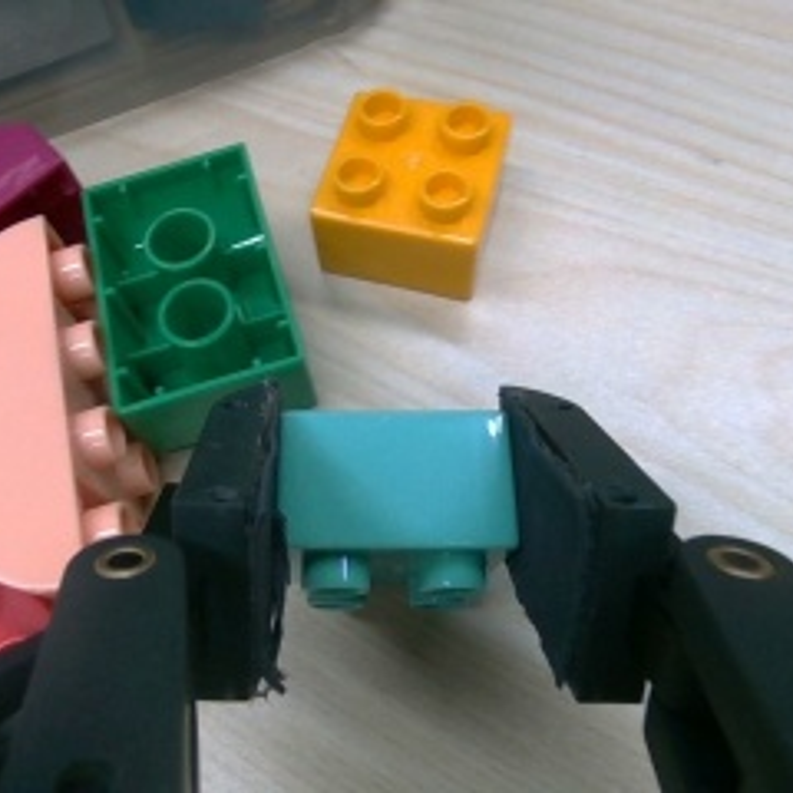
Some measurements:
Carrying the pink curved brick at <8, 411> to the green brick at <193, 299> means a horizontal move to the right in the frame.
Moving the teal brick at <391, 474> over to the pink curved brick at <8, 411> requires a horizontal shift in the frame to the left.
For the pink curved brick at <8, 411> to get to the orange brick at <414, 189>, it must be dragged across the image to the right.
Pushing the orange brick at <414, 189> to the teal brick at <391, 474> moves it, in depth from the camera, closer
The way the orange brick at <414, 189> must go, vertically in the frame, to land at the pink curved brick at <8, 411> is down.
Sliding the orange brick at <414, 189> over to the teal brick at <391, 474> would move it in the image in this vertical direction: down.
